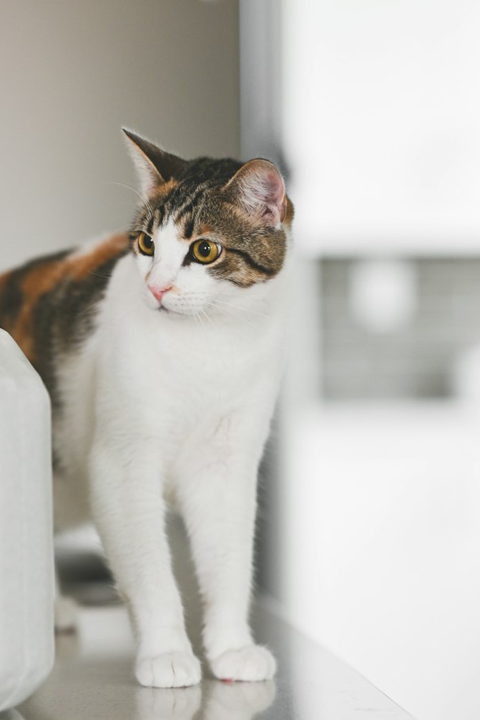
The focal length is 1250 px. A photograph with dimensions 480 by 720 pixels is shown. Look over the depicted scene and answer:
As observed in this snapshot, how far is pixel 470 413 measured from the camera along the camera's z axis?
10.3 feet

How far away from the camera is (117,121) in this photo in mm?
2717

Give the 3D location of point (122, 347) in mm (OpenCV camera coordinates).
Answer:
(-74, -8, 789)

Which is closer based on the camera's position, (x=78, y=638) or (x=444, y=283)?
(x=78, y=638)

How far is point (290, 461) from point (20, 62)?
3.58 ft

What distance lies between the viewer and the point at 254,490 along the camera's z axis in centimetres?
84

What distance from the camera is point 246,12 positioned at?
2651 millimetres

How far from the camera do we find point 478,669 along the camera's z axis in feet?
9.93

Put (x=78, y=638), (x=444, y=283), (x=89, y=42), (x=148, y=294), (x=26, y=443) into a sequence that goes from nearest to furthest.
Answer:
(x=26, y=443)
(x=148, y=294)
(x=78, y=638)
(x=89, y=42)
(x=444, y=283)

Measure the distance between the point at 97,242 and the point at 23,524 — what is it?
1.30ft

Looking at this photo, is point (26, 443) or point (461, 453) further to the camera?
point (461, 453)

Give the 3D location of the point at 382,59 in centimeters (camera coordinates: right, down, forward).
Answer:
(37, -77, 318)

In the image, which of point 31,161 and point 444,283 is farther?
point 444,283

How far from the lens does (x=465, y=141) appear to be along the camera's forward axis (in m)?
3.24

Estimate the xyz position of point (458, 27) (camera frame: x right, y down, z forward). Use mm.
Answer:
(561, -852, 3199)

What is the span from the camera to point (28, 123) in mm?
2645

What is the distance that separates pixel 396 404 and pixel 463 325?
15.2 inches

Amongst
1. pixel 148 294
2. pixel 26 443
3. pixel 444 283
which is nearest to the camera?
pixel 26 443

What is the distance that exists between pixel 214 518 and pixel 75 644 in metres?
0.15

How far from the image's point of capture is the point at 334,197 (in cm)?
320

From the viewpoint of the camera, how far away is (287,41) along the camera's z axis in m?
3.06

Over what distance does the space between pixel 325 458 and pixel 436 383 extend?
2.96 ft

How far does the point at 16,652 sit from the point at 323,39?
2.73m
